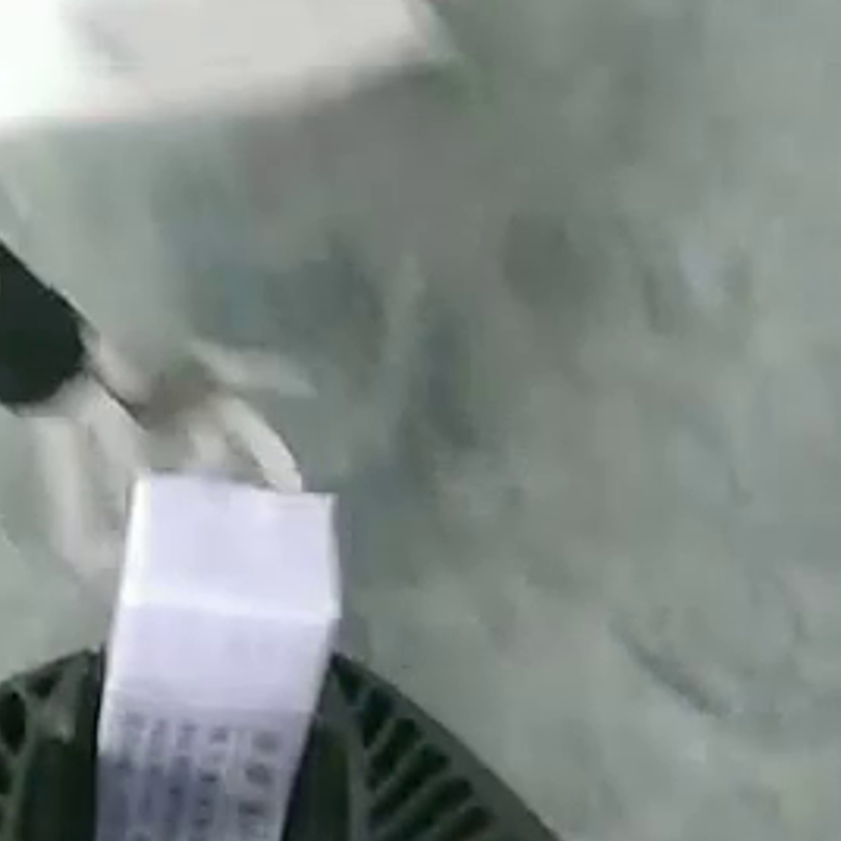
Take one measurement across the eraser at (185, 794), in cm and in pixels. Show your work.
Actual size ~ 1.7 cm
Edges: (99, 781), (282, 809)
Size in pixels = sqrt((282 - 99)**2 + (809 - 781)**2) = 185 px
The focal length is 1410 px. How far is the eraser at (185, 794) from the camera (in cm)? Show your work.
Distance = focal length * actual size / size in pixels = 1410 * 1.7 / 185 = 13.0 cm
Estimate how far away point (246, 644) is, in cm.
12.0
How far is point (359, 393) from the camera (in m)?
0.330
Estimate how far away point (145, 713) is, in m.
0.124
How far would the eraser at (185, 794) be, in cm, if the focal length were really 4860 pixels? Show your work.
Distance = focal length * actual size / size in pixels = 4860 * 1.7 / 185 = 44.7 cm
